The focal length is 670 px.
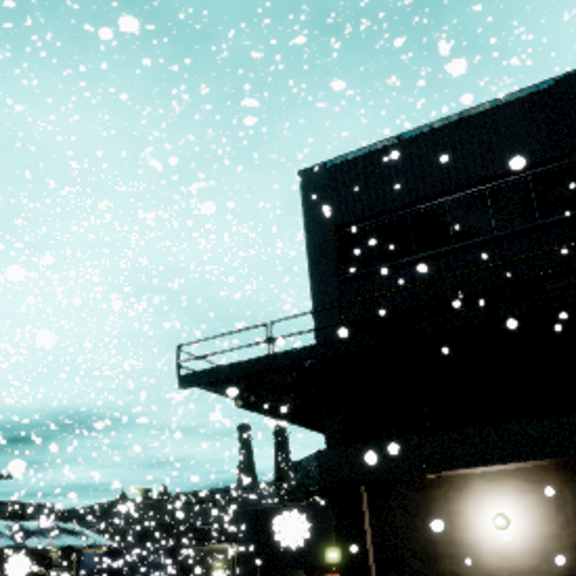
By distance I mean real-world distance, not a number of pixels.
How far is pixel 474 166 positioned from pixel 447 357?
5780mm

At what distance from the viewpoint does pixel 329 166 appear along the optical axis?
22663mm

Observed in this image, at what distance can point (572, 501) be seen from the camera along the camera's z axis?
16.3 meters

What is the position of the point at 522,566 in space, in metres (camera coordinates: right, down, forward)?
(5.69, 6.88, 16.25)

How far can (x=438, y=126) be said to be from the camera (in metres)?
21.3

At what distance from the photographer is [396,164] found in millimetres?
21520

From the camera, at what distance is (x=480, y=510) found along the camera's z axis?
17.1 meters

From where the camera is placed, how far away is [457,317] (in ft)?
51.4

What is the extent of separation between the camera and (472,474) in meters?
17.5

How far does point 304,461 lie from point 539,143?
36.6 feet

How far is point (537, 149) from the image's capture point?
1960 cm

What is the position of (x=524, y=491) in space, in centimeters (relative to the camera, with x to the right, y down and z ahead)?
(588, 517, 1680)

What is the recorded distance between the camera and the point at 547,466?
660 inches

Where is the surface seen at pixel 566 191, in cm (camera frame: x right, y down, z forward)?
(747, -249, 1896)
